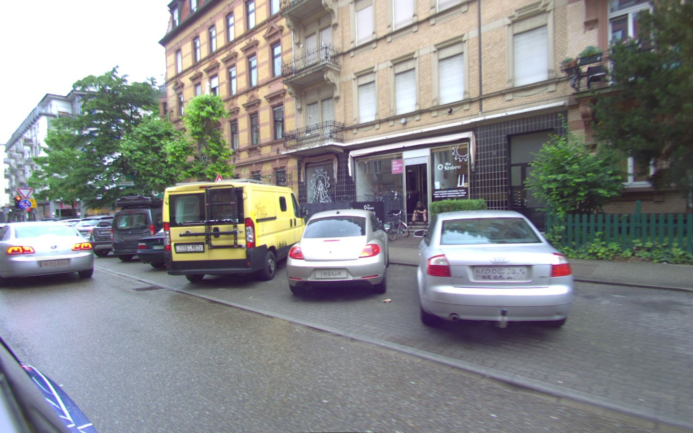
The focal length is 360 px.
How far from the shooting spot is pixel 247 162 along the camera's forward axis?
926 inches

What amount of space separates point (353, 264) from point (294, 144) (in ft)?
50.5

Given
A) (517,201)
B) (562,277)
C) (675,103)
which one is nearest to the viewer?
(562,277)

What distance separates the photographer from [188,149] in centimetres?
2003

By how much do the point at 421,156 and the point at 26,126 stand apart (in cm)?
6505

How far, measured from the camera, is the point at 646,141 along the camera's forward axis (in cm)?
743

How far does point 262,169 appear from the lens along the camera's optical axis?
22.5m

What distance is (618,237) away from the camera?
7911 mm

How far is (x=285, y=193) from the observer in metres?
9.60

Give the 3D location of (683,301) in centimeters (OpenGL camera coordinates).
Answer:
(494, -122, -519)

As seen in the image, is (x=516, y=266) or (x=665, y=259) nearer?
(x=516, y=266)

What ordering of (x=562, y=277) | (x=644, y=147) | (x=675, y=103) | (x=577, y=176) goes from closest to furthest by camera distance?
(x=562, y=277)
(x=675, y=103)
(x=644, y=147)
(x=577, y=176)

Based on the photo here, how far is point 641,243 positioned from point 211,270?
9.07 m

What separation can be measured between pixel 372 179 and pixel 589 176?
10.9 meters

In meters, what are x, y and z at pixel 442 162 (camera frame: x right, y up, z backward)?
(4.35, 2.19, -15.43)

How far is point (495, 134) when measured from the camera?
12960 millimetres

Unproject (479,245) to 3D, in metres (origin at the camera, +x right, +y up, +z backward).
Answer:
(1.53, -0.32, -3.97)

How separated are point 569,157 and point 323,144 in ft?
35.0

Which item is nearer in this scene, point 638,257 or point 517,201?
point 638,257

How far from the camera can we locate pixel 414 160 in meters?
15.3

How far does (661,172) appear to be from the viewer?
27.5 feet

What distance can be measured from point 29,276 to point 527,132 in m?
14.5

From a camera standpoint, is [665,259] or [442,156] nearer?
[665,259]
